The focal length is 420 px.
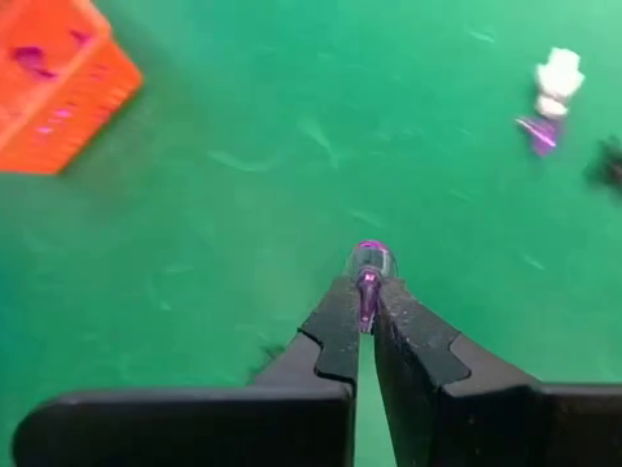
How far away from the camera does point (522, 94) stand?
0.226m

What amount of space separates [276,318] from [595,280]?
16.9 centimetres

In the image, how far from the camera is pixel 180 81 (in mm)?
281

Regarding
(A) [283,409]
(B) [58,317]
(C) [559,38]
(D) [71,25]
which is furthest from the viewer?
(D) [71,25]

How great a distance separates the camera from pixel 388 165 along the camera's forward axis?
23.9cm

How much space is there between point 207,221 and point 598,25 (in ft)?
0.817

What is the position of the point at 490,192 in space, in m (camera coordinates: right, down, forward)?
(0.097, -0.022, 0.223)

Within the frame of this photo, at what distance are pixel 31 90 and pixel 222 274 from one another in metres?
0.196

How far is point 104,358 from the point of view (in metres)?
0.263

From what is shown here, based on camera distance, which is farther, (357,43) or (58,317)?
(58,317)

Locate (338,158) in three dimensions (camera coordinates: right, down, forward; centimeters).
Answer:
(1.7, -4.4, 24.7)

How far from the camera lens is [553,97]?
0.218 m

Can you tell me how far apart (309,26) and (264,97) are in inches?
2.10

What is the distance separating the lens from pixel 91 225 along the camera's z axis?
11.03 inches

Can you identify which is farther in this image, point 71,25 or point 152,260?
point 71,25

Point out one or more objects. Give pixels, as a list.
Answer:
- purple trinket [368, 275]

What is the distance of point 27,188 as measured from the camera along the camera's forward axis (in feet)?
0.974

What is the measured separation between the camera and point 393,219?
0.767 ft
